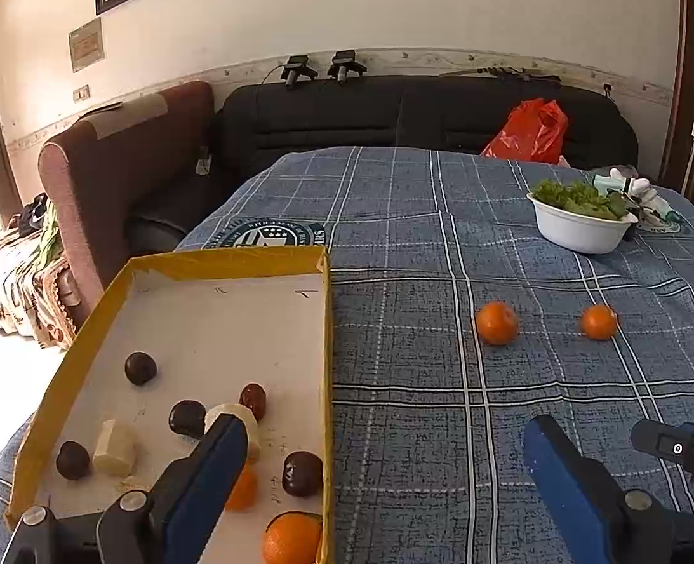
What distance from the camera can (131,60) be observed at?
1725 mm

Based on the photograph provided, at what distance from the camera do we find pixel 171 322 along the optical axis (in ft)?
1.181

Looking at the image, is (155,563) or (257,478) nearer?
(155,563)

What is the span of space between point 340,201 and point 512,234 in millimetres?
267

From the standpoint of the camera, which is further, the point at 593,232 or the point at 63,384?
the point at 593,232

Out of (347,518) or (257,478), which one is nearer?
(347,518)

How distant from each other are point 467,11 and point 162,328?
5.769 ft

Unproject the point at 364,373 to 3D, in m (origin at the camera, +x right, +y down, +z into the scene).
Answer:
(0.013, 0.072, 0.304)

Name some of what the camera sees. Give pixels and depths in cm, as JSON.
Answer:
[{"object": "yellow-edged tray", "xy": [327, 341], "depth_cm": 28.2}]

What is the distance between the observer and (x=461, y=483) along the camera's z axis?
216mm

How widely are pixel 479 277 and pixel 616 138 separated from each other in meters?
1.448

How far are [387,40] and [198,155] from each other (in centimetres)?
99.6

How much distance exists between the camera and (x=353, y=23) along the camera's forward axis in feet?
4.929

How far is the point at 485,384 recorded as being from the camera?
28.5 cm

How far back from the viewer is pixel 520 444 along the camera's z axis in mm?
230

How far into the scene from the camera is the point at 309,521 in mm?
174

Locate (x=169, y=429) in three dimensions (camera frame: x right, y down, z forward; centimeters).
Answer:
(-13.6, 10.7, 25.8)

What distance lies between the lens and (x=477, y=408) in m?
0.265
